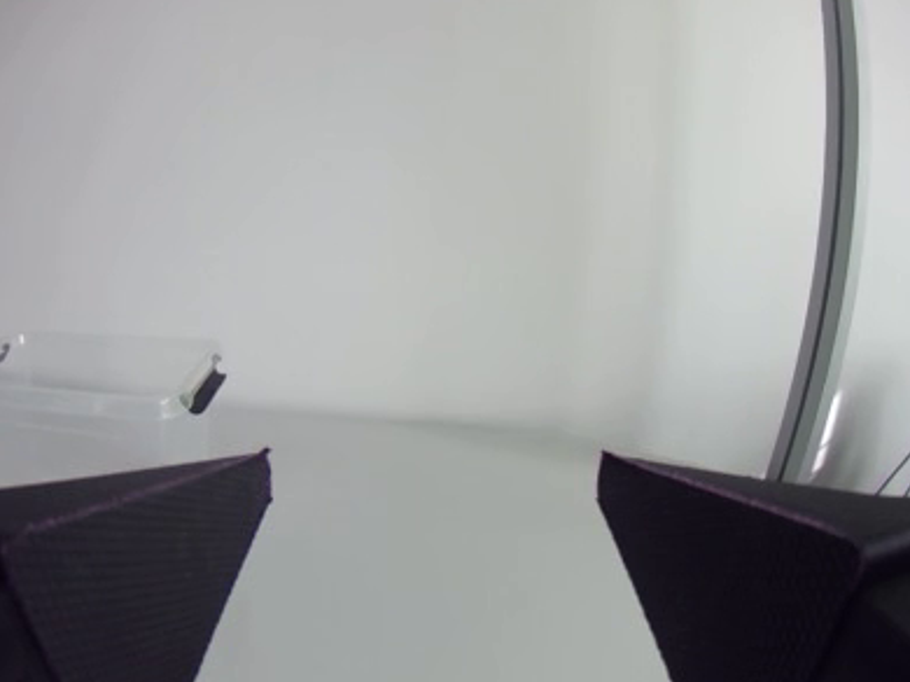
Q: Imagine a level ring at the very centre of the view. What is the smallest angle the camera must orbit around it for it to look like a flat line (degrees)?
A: ~14°
